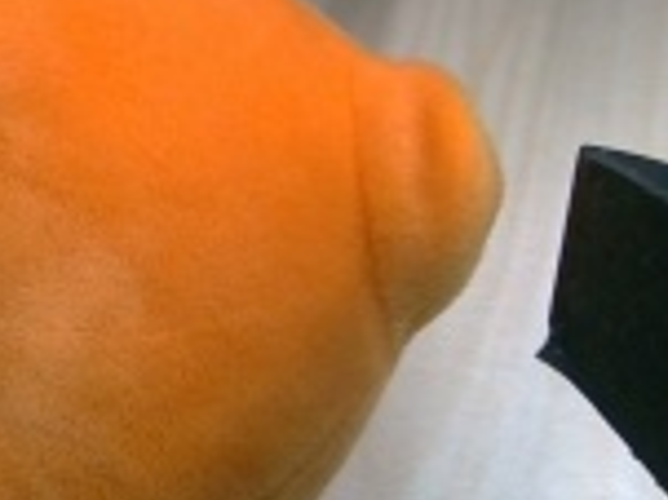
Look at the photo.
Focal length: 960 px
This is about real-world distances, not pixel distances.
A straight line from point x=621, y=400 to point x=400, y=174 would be 3.2 cm long.
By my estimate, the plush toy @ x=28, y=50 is 9.9 cm from the camera.
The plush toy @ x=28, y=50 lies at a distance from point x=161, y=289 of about 3.0 cm.
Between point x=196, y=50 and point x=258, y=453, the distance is 4.5 cm.
